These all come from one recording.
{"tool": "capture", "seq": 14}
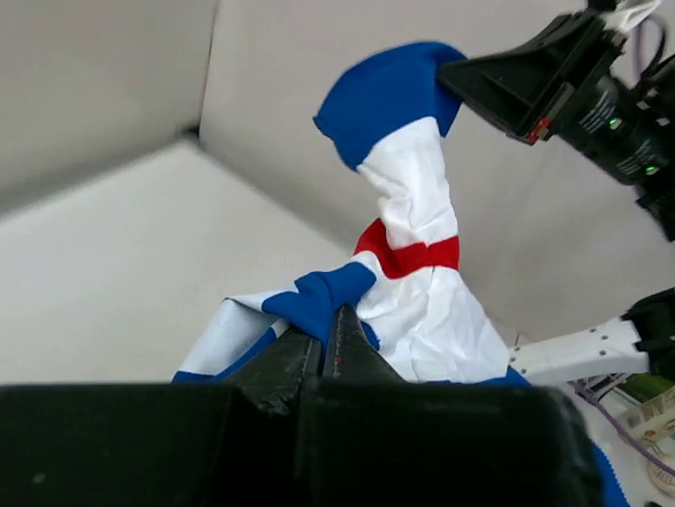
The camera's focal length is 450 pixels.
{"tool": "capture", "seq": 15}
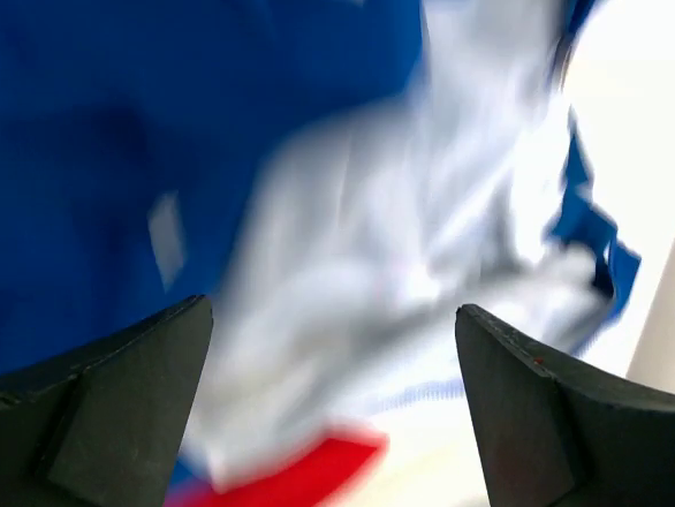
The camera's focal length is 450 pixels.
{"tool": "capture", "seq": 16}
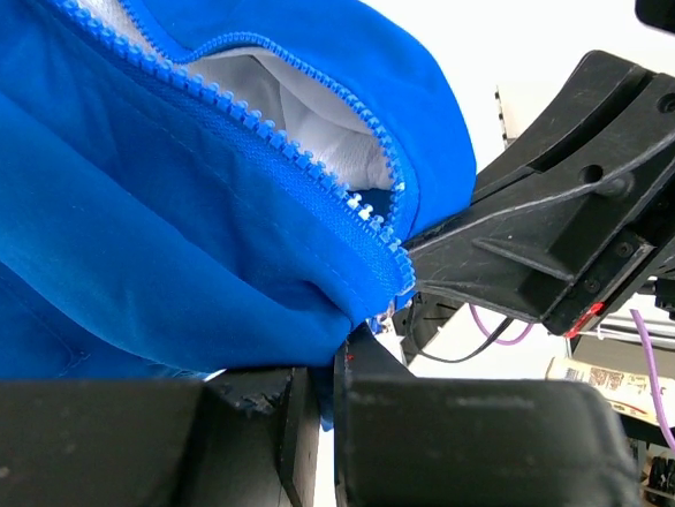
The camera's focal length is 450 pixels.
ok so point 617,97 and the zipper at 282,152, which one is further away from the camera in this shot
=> Point 617,97 lies farther out.
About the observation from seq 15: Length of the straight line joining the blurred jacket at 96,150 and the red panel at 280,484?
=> They're about 21.4cm apart.
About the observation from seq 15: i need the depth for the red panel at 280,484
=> It's about 27.5cm away.
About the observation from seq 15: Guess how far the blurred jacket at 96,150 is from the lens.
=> Looks like 17.7cm.
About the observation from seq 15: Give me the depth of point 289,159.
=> Its depth is about 21.9cm.
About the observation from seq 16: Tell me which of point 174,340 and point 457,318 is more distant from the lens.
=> It's point 457,318.
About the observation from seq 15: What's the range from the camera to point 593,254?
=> Around 45.9cm.
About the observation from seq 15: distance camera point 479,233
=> I'd estimate 33.9cm.
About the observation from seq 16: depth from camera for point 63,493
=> The camera is 3.0cm from point 63,493.
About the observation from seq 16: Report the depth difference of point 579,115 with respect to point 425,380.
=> Point 579,115 is farther by 13.2cm.
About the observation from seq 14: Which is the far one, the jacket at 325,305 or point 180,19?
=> Probably point 180,19.
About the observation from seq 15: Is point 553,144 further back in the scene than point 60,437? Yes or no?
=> Yes.
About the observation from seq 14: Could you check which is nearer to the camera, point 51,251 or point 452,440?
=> It's point 452,440.
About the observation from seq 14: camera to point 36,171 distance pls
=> It's 77.7cm away.
